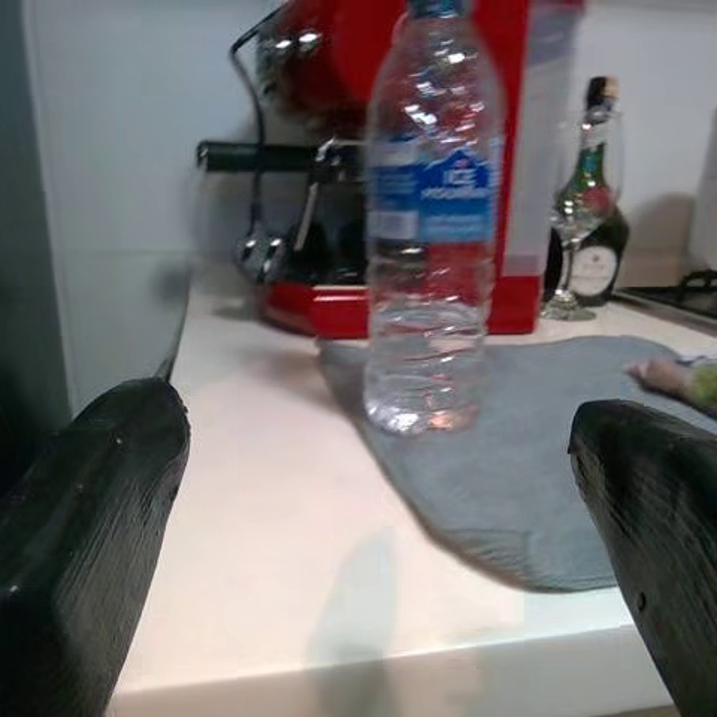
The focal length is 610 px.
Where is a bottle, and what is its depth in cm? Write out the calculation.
Pixel: (433, 123)
Opposite edges: (367, 215), (494, 219)
Apparent span = √((494 − 367)² + (219 − 215)²) = 127 px
Actual span ≈ 5.8 cm
Depth = focal length × actual span / apparent span = 610 × 5.8 / 127 = 27.9 cm
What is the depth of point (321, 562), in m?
0.205
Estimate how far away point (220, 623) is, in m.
0.176
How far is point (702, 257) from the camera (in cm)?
62.8
